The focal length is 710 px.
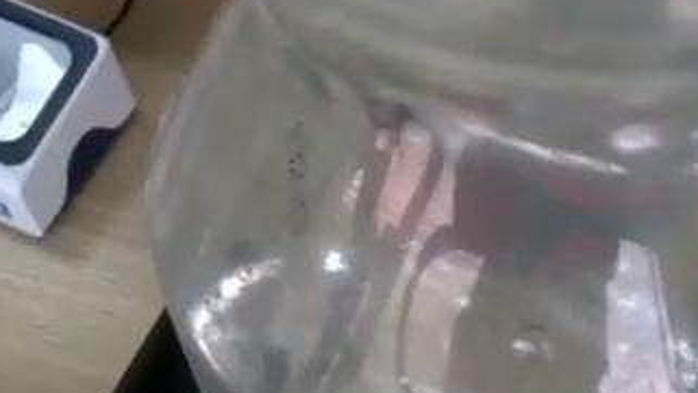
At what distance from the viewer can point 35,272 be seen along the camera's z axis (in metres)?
0.415

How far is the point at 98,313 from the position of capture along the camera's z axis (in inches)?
16.07

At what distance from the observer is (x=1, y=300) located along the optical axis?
15.96 inches

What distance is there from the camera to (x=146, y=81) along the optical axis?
1.585 feet

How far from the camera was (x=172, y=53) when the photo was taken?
1.624 feet
